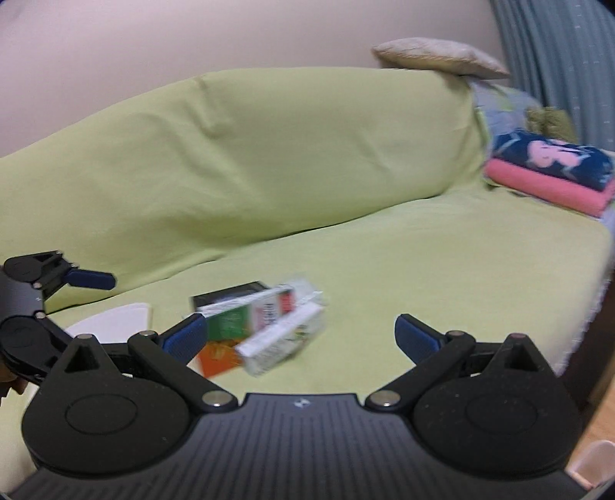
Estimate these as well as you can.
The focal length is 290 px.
[request] Tell which is farther away: the carton at (245, 319) or the point at (215, 33).
(1) the point at (215, 33)
(2) the carton at (245, 319)
[reply] 1
[request] Distance of the point at (394, 220) from the lens?
(1) 152 cm
(2) 31 cm
(3) 69 cm
[reply] 3
[request] Distance from camera to the point at (107, 285): does it exceed 10 cm?
(1) No
(2) Yes
[reply] 2
[request] What's the camera's distance to the white box at (283, 339)?
(1) 14 cm
(2) 22 cm
(3) 32 cm
[reply] 3
[request] The white box at (283, 339) to the carton at (245, 319), how far?
(1) 5 cm
(2) 3 cm
[reply] 1
